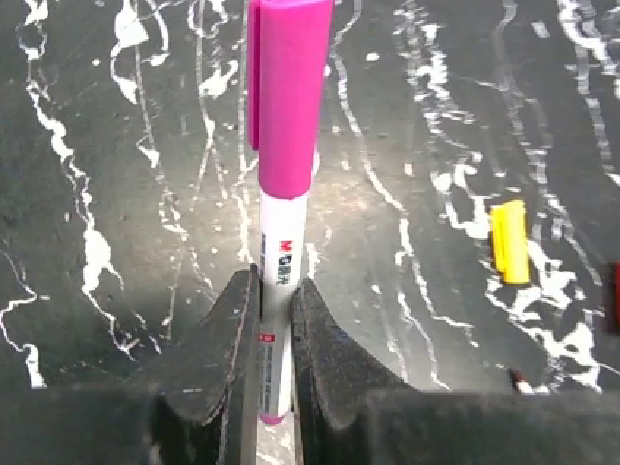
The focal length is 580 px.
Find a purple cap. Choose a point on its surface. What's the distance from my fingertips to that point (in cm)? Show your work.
Where the fingertips would meet: at (276, 290), depth ≈ 14.9 cm
Purple cap: at (288, 16), depth ≈ 9.1 cm
Forward = object depth - fingertip depth = 9.1 - 14.9 = -5.8 cm
Right of the fingertips ≈ 0.3 cm
Down from the fingertips ≈ -5.1 cm
Distance = sqrt(forward^2 + right^2 + down^2) = sqrt((-5.8)^2 + 0.3^2 + (-5.1)^2) = 7.7 cm
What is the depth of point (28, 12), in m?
0.263
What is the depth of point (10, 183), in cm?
25.4
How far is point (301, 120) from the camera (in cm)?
10.7
